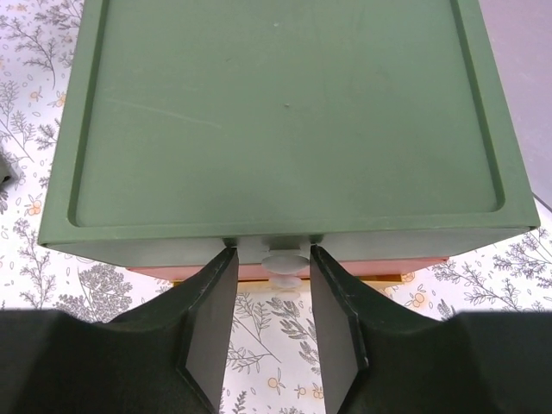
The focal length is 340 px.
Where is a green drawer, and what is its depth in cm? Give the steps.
Position in the image: (257, 125)
Opposite edges: (60, 133), (513, 133)
Apparent size = 513 - 60 = 453 px
True size ≈ 18.1 cm
Distance = focal length × true size / apparent size = 340 × 18.1 / 453 = 13.6 cm
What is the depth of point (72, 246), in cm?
12.9
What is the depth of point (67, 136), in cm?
13.6
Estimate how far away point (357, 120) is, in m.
0.135
